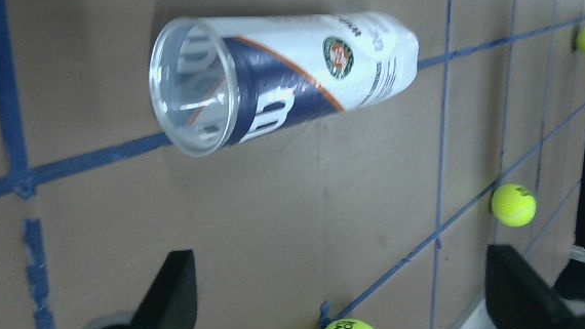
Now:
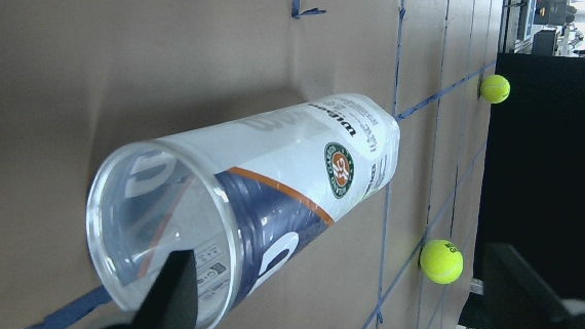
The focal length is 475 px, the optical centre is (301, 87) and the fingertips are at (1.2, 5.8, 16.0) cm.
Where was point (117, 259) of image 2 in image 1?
[170, 105]
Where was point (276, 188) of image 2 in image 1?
[272, 56]
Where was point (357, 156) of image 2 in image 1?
[359, 51]
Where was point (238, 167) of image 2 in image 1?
[242, 37]
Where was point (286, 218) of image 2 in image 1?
[280, 79]
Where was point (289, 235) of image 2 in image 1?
[284, 93]
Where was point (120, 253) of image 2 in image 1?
[173, 102]
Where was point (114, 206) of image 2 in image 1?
[169, 67]
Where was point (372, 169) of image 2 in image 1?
[376, 66]
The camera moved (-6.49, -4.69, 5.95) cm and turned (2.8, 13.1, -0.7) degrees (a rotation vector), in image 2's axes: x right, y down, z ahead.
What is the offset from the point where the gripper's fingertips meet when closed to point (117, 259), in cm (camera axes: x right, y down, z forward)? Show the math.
In image 1: (170, 105)
Lens distortion: small
Without the rotation = (170, 105) rotated by (-2.8, -13.1, 0.7) degrees = (42, 129)
Shift in y = 129 − 259 = -130 px
Pixels from centre = 129 − 87 = 42 px
Depth = (focal length × move down − pixels from centre × move ahead) / shift = (475 × (-4.69) − 42 × 5.95) / (-130) = (-2227.75 − 249.9) / (-130) = -2477.65 / (-130) = 19.1 cm
Right of the camera = (x − centre x) × depth / focal length = (117 − 301) × 19.1 / 475 = -7.4 cm
Down from the camera = (y − centre y) × depth / focal length = (259 − 87) × 19.1 / 475 = 6.9 cm
From the fingertips = (right, down, depth) − fingertips = (-7.4, 6.9, 19.1) − (1.2, 5.8, 16.0) = (-8.6, 1.1, 3.1) cm
Is that point where the fingertips would close? no
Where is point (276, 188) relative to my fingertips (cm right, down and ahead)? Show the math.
In image 1: (272, 56)
Lens distortion: small
Without the rotation = (272, 56) rotated by (-2.8, -13.1, 0.7) degrees = (160, 78)
Shift in x = 160 − 276 = -116 px
Pixels from centre = 160 − 301 = -141 px
Depth = (focal length × move right − pixels from centre × move ahead) / shift = (475 × (-6.49) − (-141) × 5.95) / (-116) = (-3082.75 − (-838.95)) / (-116) = -2243.8 / (-116) = 19.3 cm
Right of the camera = (x − centre x) × depth / focal length = (276 − 301) × 19.3 / 475 = -1.0 cm
Down from the camera = (y − centre y) × depth / focal length = (188 − 87) × 19.3 / 475 = 4.1 cm
From the fingertips = (right, down, depth) − fingertips = (-1.0, 4.1, 19.3) − (1.2, 5.8, 16.0) = (-2.2, -1.7, 3.3) cm
Is that point where the fingertips would close? no
